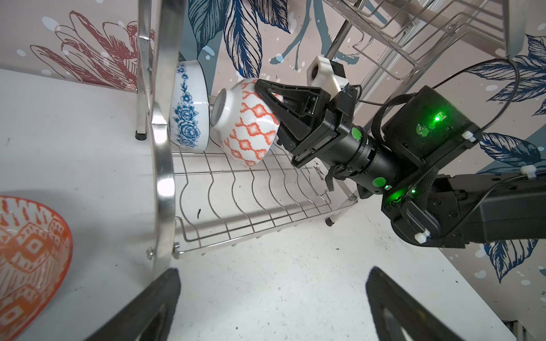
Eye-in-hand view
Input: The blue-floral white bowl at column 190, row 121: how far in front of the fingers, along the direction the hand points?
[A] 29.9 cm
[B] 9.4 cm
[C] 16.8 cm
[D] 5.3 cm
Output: [C]
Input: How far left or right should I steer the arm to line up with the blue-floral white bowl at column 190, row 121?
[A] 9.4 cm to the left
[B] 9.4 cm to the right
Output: [A]
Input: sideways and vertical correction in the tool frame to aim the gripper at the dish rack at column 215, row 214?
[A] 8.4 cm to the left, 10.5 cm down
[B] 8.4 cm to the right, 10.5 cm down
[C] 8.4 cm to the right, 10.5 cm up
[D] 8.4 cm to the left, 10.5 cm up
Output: [A]
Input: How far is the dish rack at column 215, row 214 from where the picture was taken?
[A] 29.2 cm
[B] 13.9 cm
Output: [A]
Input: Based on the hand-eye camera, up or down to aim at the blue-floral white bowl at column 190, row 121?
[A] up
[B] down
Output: [A]
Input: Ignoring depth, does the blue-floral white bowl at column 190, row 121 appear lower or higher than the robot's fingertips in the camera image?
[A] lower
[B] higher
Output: [B]
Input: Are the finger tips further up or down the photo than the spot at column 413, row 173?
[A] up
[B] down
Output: [B]
